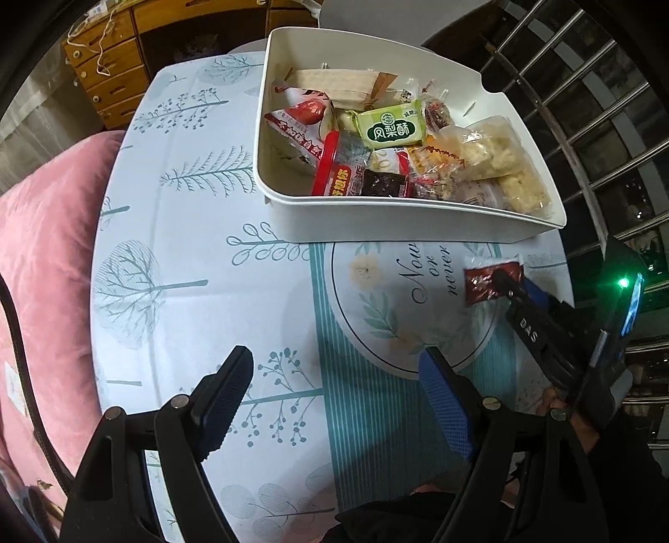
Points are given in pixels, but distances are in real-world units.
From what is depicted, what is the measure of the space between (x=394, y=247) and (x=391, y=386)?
12.9cm

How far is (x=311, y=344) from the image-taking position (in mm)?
205

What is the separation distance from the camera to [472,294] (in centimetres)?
23.9

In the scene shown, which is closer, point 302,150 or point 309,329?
point 302,150

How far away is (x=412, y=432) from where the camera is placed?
0.673 feet

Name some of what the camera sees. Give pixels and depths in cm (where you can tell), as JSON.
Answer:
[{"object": "red packet", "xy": [488, 282], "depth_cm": 23.3}, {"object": "pink cushion", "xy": [42, 251]}]

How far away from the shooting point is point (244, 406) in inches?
7.23

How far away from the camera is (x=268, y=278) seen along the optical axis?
209 mm

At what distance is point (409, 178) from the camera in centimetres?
20.7

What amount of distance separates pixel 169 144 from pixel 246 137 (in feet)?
0.304

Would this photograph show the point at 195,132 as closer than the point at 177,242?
No

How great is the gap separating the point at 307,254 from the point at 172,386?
0.165 m

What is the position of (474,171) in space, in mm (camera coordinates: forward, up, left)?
(201, 106, -135)

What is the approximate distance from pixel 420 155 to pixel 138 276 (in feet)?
0.919

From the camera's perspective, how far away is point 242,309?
19.9cm

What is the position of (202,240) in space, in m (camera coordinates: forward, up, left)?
(0.203, 0.037, 0.113)

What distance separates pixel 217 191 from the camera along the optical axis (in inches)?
8.44

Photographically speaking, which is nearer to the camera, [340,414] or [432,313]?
[340,414]
